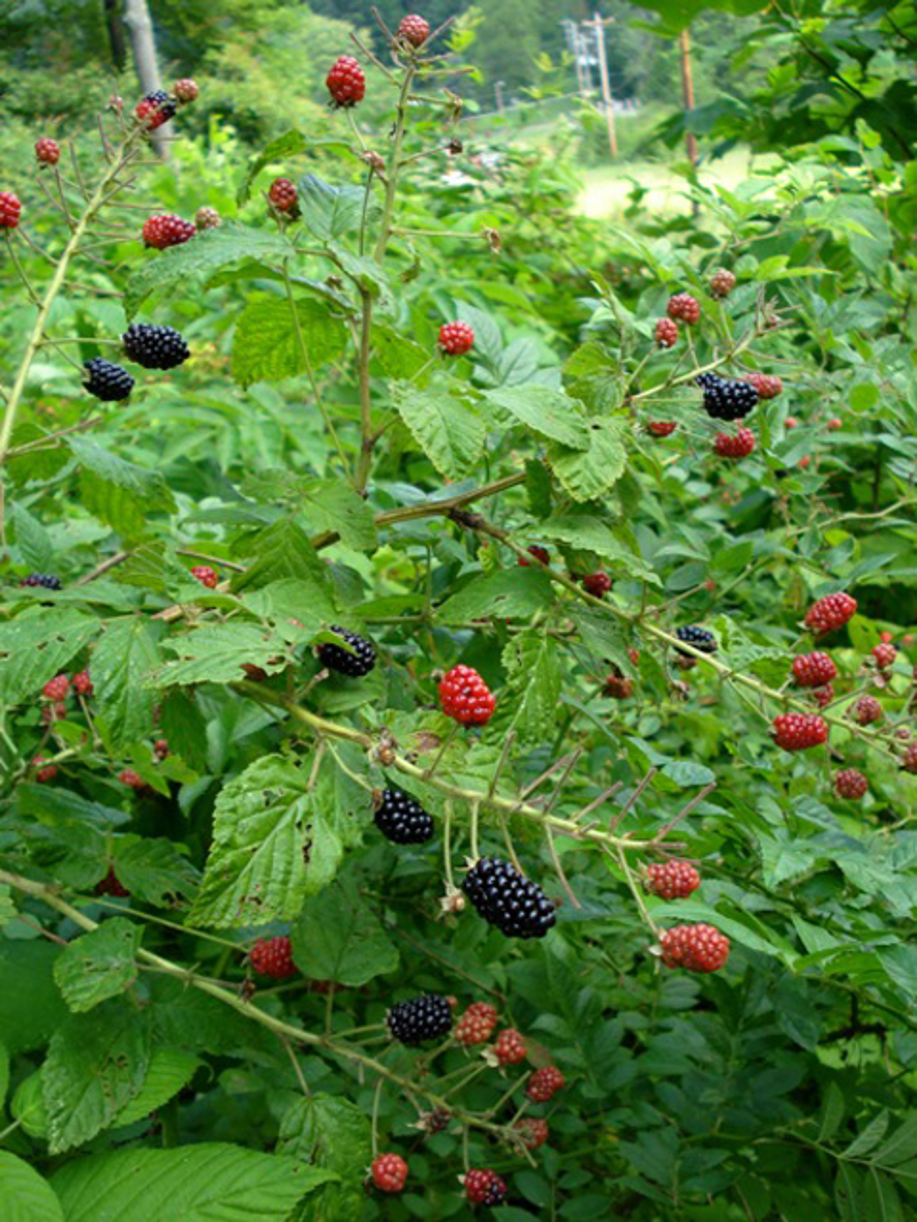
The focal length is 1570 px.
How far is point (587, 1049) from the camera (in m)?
0.58
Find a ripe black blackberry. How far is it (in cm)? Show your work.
Position in the image: (509, 898)
Opposite edges: (470, 869), (549, 928)
Span in pixels = √((549 - 470)² + (928 - 869)²) = 99 px
True span ≈ 2.5 cm
Distance = focal length · true span / span in pixels = 1570 · 2.5 / 99 = 39.6 cm
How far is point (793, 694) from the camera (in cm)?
51.8
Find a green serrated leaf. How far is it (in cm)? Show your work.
Position in the image: (203, 260)
Opposite edges: (125, 293), (279, 235)
Span in pixels = √((279 - 125)² + (293 - 235)²) = 165 px
True span ≈ 4.8 cm
Distance = focal length · true span / span in pixels = 1570 · 4.8 / 165 = 45.7 cm
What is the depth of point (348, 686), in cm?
48.0
